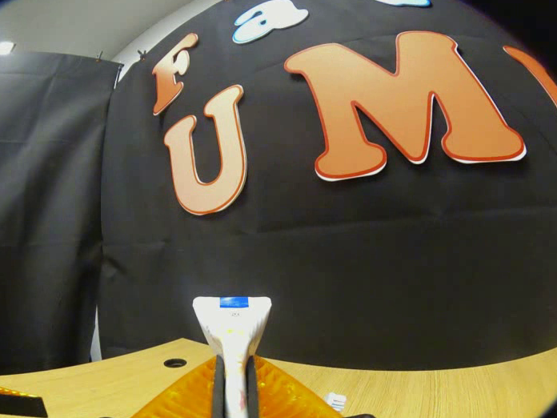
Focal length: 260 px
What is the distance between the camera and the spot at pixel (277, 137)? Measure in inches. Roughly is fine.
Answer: Around 18 in.
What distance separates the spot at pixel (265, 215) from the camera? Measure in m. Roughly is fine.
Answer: Depth: 0.47 m.
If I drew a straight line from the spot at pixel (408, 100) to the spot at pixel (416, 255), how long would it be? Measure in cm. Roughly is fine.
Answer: Roughly 26 cm.
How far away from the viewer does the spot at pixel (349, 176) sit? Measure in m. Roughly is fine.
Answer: Somewhere near 0.39 m.
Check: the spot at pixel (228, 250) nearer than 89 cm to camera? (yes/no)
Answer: yes
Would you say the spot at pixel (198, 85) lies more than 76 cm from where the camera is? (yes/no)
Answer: no
